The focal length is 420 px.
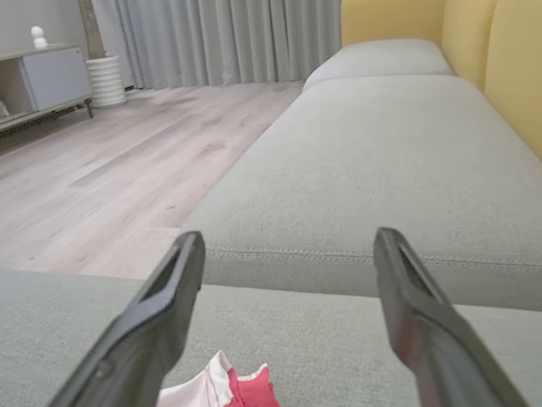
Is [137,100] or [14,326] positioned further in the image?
[137,100]

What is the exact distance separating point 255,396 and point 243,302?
14.2 centimetres

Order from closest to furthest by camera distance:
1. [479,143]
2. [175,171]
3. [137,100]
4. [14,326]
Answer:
[14,326] → [479,143] → [175,171] → [137,100]

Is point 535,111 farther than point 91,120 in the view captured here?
No

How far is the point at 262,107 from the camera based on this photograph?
279.9 centimetres

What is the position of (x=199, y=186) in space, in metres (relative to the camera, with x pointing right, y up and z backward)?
(-0.276, 0.065, -1.648)

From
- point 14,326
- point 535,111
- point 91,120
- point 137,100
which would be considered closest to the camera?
point 14,326

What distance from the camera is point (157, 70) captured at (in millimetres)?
3935

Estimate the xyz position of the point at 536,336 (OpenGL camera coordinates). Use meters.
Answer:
(0.195, -0.098, -0.299)

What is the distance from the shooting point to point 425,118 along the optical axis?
2.847ft

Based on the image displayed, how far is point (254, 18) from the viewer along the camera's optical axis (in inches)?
139.43

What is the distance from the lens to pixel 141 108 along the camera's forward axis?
3.210 m

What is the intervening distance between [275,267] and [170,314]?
0.439m

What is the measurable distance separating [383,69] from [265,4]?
7.300ft

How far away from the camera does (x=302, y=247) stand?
0.516 metres

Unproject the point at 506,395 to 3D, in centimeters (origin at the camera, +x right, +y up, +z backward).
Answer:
(3.5, -2.9, -6.0)

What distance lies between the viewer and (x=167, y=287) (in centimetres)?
9.1

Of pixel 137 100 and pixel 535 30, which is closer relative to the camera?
pixel 535 30

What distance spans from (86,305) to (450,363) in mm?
386

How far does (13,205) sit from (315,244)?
1.592 m

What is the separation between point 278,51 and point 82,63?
5.092ft

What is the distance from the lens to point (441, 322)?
75 mm

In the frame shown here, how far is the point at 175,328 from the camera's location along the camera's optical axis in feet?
0.284
